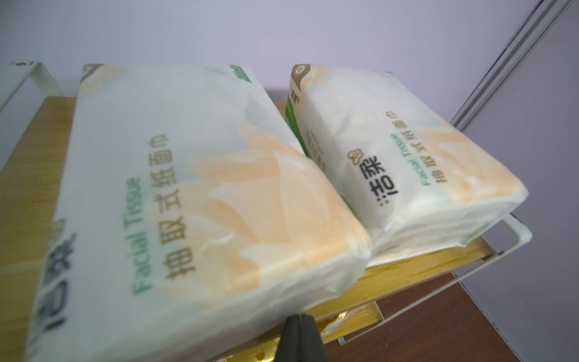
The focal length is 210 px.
[request] Quick one: depth of the point at x=438, y=353 (inches)? Just the number.
[reply] 15.3
[request] Quick one: depth of the point at x=331, y=224 (inches)? Just the number.
[reply] 2.7
[request] Quick one: depth of the point at x=458, y=350 (inches)? Just the number.
[reply] 15.7
[request] Quick one: depth of the point at x=182, y=95 (inches)? Just the number.
[reply] 4.2
